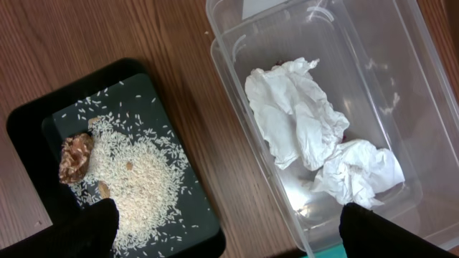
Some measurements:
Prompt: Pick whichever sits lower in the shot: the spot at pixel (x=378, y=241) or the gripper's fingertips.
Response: the spot at pixel (x=378, y=241)

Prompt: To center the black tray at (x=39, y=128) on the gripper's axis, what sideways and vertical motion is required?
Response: left by 257 mm, down by 63 mm

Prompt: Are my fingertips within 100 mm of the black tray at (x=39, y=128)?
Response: nope

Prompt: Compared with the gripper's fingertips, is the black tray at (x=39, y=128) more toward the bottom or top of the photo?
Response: top

